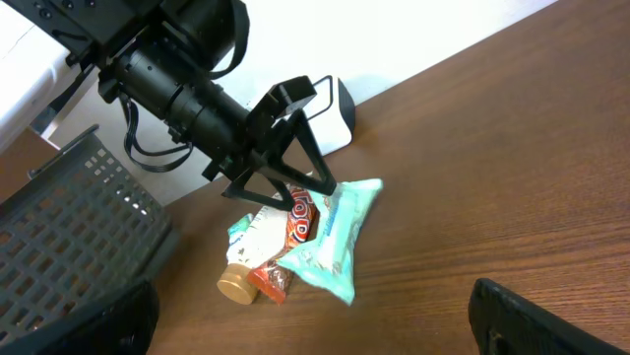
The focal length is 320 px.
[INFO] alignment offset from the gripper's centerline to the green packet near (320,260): Right 7 mm and down 129 mm.
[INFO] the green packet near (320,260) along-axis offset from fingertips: 173 mm.
